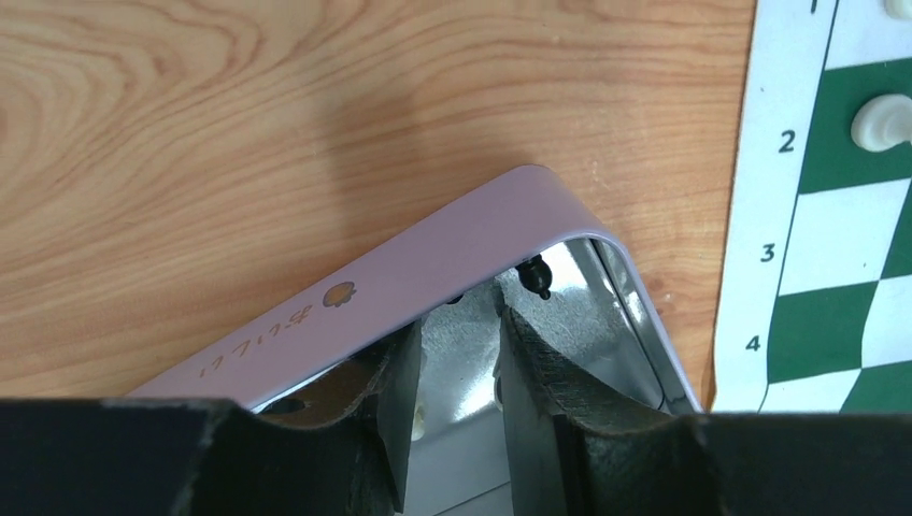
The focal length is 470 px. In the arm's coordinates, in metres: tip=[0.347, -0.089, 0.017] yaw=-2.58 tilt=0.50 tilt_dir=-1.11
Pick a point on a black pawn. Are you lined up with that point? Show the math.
Black pawn: pixel (533, 276)
Spot straight below the gripper: (459, 307)
Error right in the image ≈ 0.023 m
Error up in the image ≈ 0.014 m
Image right, in the arm's axes = (cos(yaw), sin(yaw)) = (cos(-2.58), sin(-2.58)) = (-0.846, -0.533)
Image up, in the arm's axes = (-sin(yaw), cos(yaw)) = (0.533, -0.846)
Move = error right · image right + error up · image up = 0.023 · (-0.846, -0.533) + 0.014 · (0.533, -0.846) = (-0.012, -0.024) m
New position = tip + move = (0.347, -0.089) + (-0.012, -0.024) = (0.335, -0.113) m
Distance to move = √((-0.012)² + (-0.024)²) = 0.027 m
Lined up (within 0.02 m)? 0.027 ≥ 0.02, so no
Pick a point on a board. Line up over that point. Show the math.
Board: pixel (812, 354)
Spot straight below the gripper: (459, 307)
Error right in the image ≈ 0.135 m
Error up in the image ≈ -0.022 m
Image right, in the arm's axes = (cos(yaw), sin(yaw)) = (cos(-2.58), sin(-2.58)) = (-0.846, -0.533)
Image up, in the arm's axes = (-sin(yaw), cos(yaw)) = (0.533, -0.846)
Move = error right · image right + error up · image up = 0.135 · (-0.846, -0.533) + (-0.022) · (0.533, -0.846) = (-0.126, -0.053) m
New position = tip + move = (0.347, -0.089) + (-0.126, -0.053) = (0.221, -0.142) m
Distance to move = √((-0.126)² + (-0.053)²) = 0.137 m
Lined up already (within 0.02 m)? 0.137 ≥ 0.02, so no
